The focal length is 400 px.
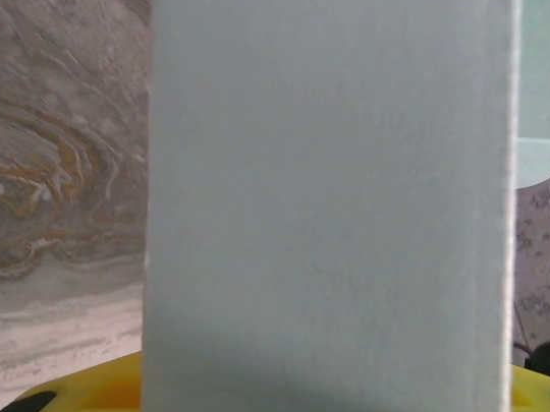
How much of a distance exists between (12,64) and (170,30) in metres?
0.18

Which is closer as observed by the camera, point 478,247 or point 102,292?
point 478,247

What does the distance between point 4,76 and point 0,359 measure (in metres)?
0.12

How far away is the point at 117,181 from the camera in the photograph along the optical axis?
0.697ft

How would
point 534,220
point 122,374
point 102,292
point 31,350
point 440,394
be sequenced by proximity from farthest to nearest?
point 534,220
point 102,292
point 31,350
point 122,374
point 440,394

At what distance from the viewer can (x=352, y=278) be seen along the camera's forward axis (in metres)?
0.05

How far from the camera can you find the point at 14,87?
187 millimetres

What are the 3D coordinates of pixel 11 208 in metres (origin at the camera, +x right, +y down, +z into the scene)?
(-0.112, 0.001, 0.176)

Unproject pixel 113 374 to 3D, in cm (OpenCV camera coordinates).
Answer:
(-2.8, 3.0, 7.2)

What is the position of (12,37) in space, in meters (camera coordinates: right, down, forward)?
(-0.122, -0.079, 0.191)

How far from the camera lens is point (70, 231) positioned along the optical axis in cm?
19.1

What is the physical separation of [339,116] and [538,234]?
0.69m

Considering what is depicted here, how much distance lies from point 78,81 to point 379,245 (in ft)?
0.68

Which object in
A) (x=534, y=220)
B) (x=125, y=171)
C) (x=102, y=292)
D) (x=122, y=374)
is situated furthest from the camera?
(x=534, y=220)

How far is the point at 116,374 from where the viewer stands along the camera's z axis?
7.2 centimetres

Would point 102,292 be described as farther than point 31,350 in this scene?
Yes

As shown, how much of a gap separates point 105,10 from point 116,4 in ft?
0.03

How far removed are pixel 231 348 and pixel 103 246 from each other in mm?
167

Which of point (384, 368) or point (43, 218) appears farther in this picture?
point (43, 218)

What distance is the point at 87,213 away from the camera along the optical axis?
198 millimetres

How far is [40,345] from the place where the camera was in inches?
6.79

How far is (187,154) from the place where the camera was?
53 millimetres

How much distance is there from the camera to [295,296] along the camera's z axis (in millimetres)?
52
